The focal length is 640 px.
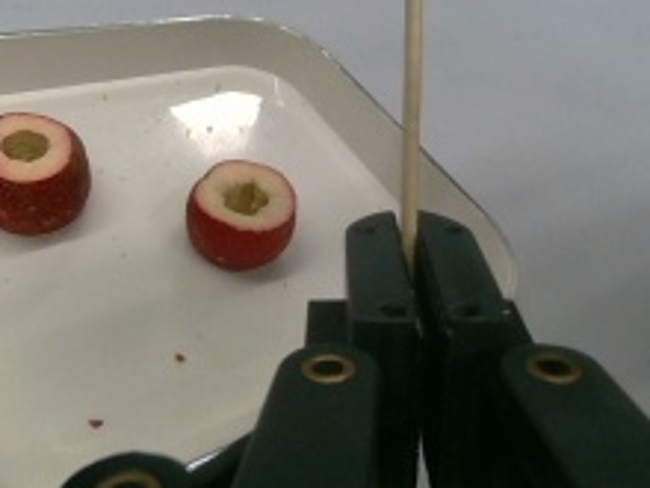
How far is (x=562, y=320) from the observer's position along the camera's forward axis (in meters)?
0.198

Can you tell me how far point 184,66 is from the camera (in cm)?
23.2

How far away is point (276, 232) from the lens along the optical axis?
0.166 m

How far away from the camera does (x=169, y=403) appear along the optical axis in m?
0.147

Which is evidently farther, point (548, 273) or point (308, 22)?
point (308, 22)

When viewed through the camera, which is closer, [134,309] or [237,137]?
[134,309]

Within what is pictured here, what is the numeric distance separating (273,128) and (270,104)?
0.014 metres

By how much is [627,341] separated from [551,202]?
0.204 feet

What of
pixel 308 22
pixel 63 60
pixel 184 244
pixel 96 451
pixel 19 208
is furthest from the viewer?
pixel 308 22

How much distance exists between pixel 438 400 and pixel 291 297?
109 millimetres

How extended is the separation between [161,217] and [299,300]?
0.047 metres

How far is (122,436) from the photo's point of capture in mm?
139

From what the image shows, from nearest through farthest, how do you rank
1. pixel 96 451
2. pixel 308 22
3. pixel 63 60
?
pixel 96 451 → pixel 63 60 → pixel 308 22

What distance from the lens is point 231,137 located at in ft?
0.704

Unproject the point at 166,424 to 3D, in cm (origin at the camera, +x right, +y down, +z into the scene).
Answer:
(-3.5, 4.0, 14.3)

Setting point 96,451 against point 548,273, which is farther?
point 548,273

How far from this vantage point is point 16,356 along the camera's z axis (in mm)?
145

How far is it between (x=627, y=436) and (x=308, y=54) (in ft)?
0.683

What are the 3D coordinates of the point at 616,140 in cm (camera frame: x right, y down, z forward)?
(13.0, -4.6, 28.3)

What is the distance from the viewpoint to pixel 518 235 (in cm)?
22.1

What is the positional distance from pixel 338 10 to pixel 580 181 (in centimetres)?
13.9

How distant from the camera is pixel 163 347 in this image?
15.6cm

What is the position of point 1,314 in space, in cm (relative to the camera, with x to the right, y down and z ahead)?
(-7.6, 1.6, 15.1)
